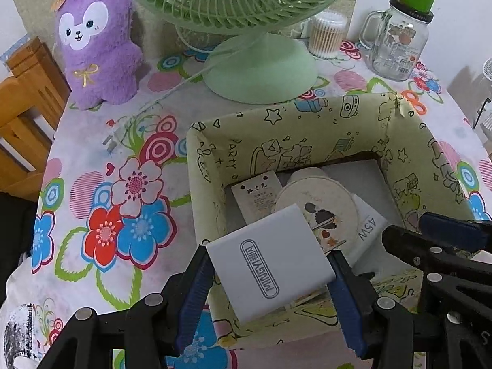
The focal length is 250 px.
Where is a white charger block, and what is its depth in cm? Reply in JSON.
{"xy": [270, 263], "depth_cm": 10.0}
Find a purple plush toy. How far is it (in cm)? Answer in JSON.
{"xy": [99, 52], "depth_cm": 24.1}
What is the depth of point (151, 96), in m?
0.323
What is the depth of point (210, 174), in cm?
17.7
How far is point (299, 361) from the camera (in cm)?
18.1
